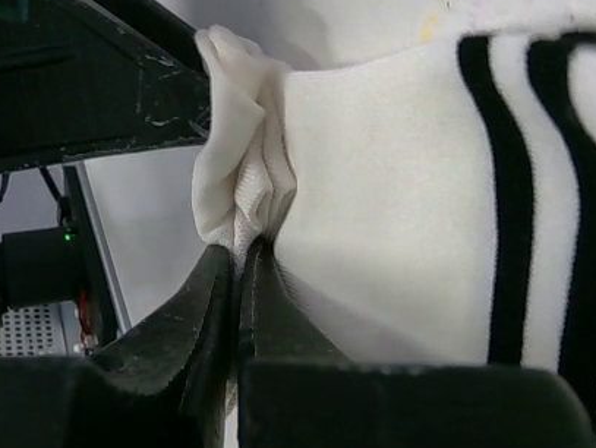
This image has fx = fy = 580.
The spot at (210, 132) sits 0.13 metres from the camera.
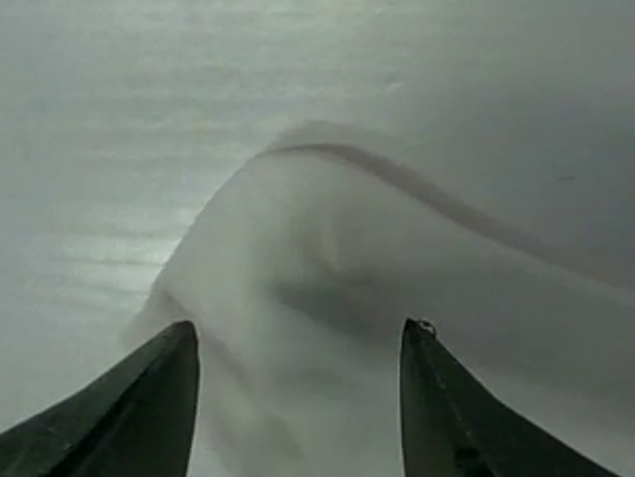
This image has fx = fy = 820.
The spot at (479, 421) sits 0.10 metres from the camera.
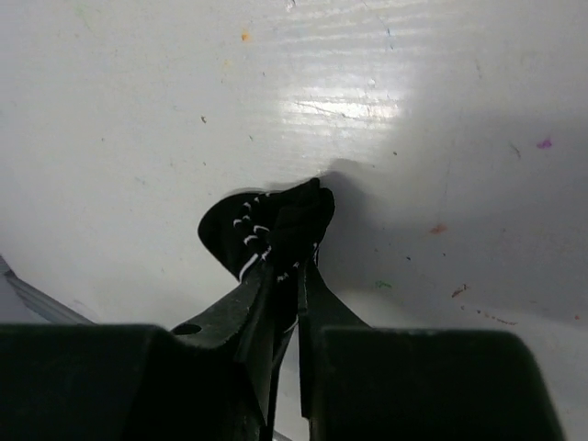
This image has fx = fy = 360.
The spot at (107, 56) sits 0.16 metres from the camera.
